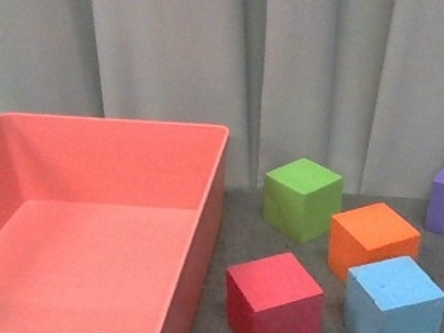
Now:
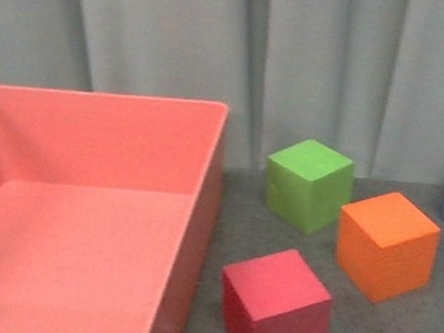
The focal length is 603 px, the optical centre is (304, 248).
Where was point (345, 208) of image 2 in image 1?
[335, 217]
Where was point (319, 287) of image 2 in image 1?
[313, 283]
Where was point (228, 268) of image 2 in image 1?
[231, 269]
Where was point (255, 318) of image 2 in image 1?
[256, 310]
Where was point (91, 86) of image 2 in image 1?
[103, 113]
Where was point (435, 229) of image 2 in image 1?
[417, 234]
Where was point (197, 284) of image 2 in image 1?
[203, 286]
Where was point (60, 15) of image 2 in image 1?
[76, 50]
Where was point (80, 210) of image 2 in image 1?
[94, 224]
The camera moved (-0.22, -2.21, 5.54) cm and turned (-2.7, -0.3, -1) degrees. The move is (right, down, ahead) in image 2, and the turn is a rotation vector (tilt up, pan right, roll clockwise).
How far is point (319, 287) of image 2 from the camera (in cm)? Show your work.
Match in image 1: (313, 283)
Lens distortion: small
Without the rotation = (313, 283) rotated by (2.7, 0.3, 1) degrees = (316, 255)
Disparity in y = 255 - 287 = -32 px
Pixels from centre = 255 - 248 = 7 px
Depth = (focal length * move down - pixels from centre * move ahead) / disparity = (603 * (-2.21) - 7 * 5.54) / (-32) = (-1332.63 - 38.78) / (-32) = -1371.41 / (-32) = 42.9 cm
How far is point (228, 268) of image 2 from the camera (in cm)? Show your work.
Match in image 1: (231, 269)
Lens distortion: small
Without the rotation = (231, 269) rotated by (2.7, 0.3, 1) degrees = (234, 239)
Disparity in y = 239 - 268 = -29 px
Pixels from centre = 239 - 248 = -9 px
Depth = (focal length * move down - pixels from centre * move ahead) / disparity = (603 * (-2.21) - (-9) * 5.54) / (-29) = (-1332.63 - (-49.86)) / (-29) = -1282.77 / (-29) = 44.2 cm
